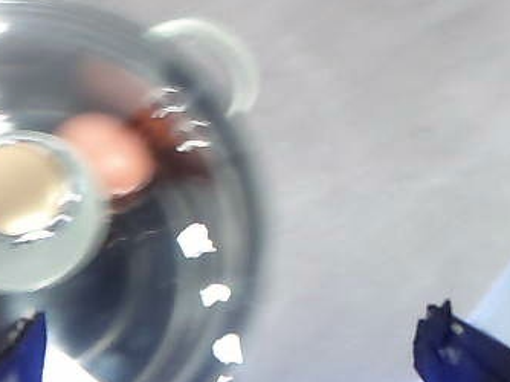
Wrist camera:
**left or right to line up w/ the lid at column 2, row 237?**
left

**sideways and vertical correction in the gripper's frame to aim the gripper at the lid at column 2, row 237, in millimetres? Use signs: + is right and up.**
(-94, -45)

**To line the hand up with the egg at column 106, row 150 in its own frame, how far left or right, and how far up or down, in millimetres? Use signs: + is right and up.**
(-77, -51)

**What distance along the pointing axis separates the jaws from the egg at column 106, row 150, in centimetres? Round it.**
28

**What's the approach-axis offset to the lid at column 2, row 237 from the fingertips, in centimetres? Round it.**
14

